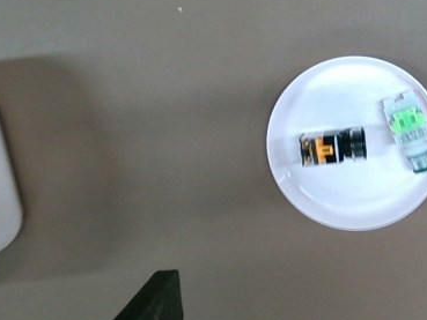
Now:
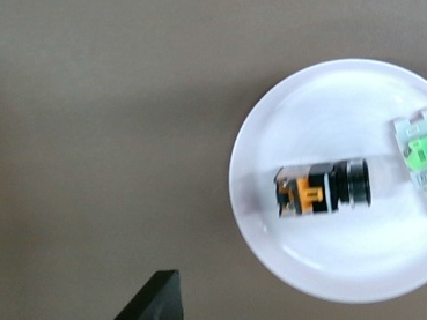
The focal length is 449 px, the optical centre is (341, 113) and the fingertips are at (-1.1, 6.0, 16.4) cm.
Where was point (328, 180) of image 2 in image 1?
[337, 140]
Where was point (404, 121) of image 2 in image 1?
[390, 100]
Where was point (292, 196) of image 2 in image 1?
[311, 151]
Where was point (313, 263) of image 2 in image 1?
[325, 202]
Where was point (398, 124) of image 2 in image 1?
[386, 102]
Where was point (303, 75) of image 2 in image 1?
[318, 68]
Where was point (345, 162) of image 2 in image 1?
[348, 129]
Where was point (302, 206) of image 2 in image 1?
[318, 158]
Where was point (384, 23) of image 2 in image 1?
[377, 31]
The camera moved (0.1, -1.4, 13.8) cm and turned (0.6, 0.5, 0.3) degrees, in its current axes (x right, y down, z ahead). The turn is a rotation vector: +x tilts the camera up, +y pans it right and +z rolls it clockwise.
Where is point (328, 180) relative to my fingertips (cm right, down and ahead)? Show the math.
Same point in image 1: (337, 140)
Lens distortion: small
Corrected for the turn = (337, 140) rotated by (-0.6, -0.5, -0.3) degrees = (333, 145)
Disparity in y = 145 - 180 = -35 px
Pixels from centre = 145 - 113 = 32 px
Depth = (focal length * move down - pixels from centre * move ahead) / disparity = (449 * (-1.4) - 32 * 13.8) / (-35) = (-628.6 - 441.6) / (-35) = -1070.2 / (-35) = 30.6 cm
Right of the camera = (x - centre x) * depth / focal length = (328 - 341) * 30.6 / 449 = -0.9 cm
Down from the camera = (y - centre y) * depth / focal length = (180 - 113) * 30.6 / 449 = 4.6 cm
From the fingertips = (right, down, depth) - fingertips = (-0.9, 4.6, 30.6) - (-1.1, 6.0, 16.4) = (0.2, -1.4, 14.2) cm
Between the fingers? no
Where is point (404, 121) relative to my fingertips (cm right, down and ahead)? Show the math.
Same point in image 1: (390, 100)
Lens distortion: small
Corrected for the turn = (390, 100) rotated by (-0.6, -0.5, -0.3) degrees = (386, 104)
Disparity in x = 386 - 404 = -18 px
Pixels from centre = 386 - 341 = 45 px
Depth = (focal length * move right - pixels from centre * move ahead) / disparity = (449 * 0.1 - 45 * 13.8) / (-18) = (44.9 - 621) / (-18) = -576.1 / (-18) = 32.0 cm
Right of the camera = (x - centre x) * depth / focal length = (404 - 341) * 32.0 / 449 = 4.5 cm
Down from the camera = (y - centre y) * depth / focal length = (121 - 113) * 32.0 / 449 = 0.6 cm
From the fingertips = (right, down, depth) - fingertips = (4.5, 0.6, 32.0) - (-1.1, 6.0, 16.4) = (5.6, -5.4, 15.6) cm
Between the fingers? no
